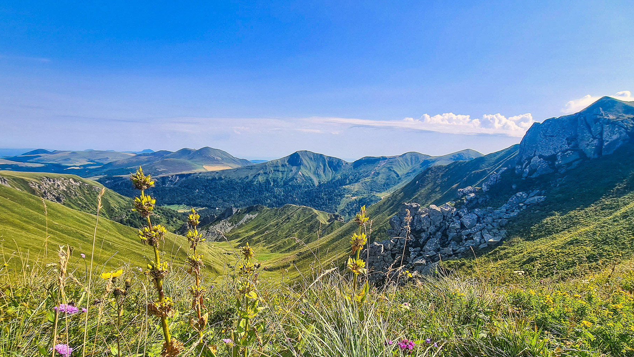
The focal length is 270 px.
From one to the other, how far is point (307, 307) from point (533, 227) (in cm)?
6270

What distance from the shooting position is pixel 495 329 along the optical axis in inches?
139

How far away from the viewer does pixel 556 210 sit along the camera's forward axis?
183 ft

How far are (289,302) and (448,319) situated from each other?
266 centimetres

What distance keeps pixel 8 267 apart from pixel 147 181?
5.94 m

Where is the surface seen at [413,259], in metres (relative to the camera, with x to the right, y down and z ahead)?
(17.31, 14.50, 46.49)

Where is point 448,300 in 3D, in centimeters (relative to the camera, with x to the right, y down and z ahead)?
(263, 242, 514)

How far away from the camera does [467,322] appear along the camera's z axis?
4377 millimetres

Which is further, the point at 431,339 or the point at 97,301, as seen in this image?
the point at 431,339

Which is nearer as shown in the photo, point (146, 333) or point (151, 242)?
point (151, 242)

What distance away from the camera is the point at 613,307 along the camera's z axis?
393 cm

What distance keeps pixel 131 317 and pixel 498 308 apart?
6.03 m

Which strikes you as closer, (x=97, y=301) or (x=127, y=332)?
(x=97, y=301)

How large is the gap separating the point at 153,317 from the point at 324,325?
2.83m

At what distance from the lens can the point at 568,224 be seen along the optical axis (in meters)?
46.6

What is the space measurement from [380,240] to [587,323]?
73.0 metres

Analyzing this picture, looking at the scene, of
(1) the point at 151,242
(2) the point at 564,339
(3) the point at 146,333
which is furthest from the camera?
(2) the point at 564,339

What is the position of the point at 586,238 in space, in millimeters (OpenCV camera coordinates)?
(36786, 8258, 34326)

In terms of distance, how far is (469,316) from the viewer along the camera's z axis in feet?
14.5

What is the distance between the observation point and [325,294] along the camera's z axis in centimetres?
469

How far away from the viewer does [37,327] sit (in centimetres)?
326

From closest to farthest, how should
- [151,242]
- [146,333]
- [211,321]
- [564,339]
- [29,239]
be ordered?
[151,242] → [146,333] → [564,339] → [211,321] → [29,239]

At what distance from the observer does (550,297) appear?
4606 mm
